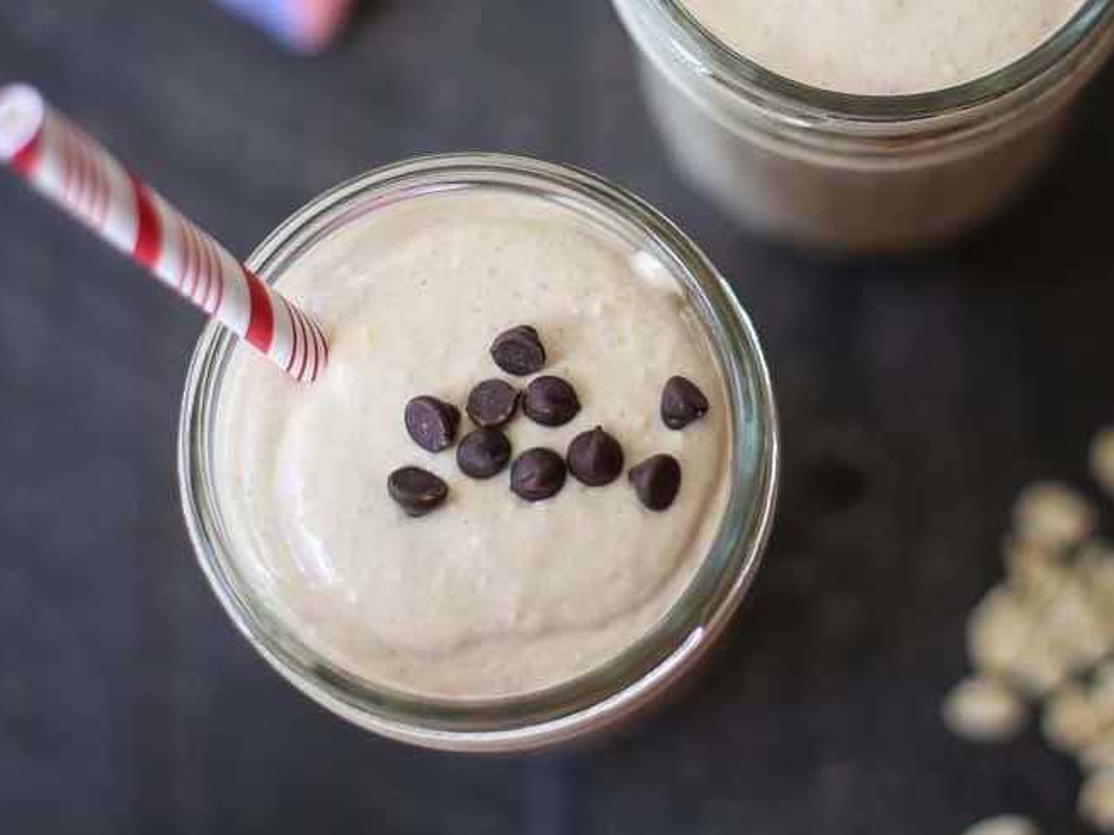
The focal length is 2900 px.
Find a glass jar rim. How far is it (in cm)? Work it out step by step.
Position in the image: (631, 662)
Opposite edges: (432, 745), (589, 174)
Apparent size = sqrt((589 - 432)^2 + (745 - 174)^2) = 592 px
Actual size ≈ 8.2 cm
Depth = focal length * actual size / apparent size = 2900 * 8.2 / 592 = 40.2 cm
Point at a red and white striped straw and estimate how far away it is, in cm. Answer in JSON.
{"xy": [143, 225], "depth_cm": 35.8}
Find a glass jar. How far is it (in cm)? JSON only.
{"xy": [832, 131], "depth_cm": 41.3}
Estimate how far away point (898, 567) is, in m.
0.474
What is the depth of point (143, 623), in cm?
47.6
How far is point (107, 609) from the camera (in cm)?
47.7
